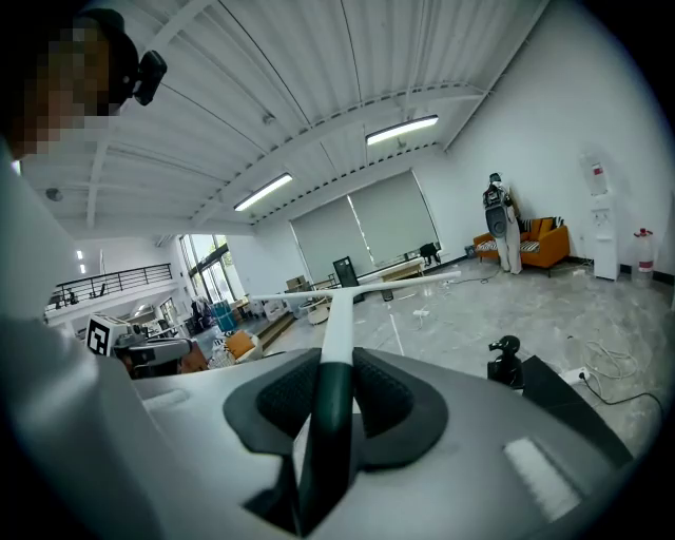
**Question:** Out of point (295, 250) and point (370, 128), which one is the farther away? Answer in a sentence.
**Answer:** It would be point (295, 250).

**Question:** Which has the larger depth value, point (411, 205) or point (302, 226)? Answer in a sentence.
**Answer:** My answer is point (302, 226).

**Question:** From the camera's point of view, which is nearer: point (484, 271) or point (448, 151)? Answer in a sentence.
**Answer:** Point (484, 271) is closer.

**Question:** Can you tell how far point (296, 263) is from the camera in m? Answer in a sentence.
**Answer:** It's 4.62 m away.

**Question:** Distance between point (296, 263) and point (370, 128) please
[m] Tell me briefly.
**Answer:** Best guess: 3.75 m.

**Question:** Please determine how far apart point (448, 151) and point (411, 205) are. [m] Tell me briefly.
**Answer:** Around 1.80 m, point to point.

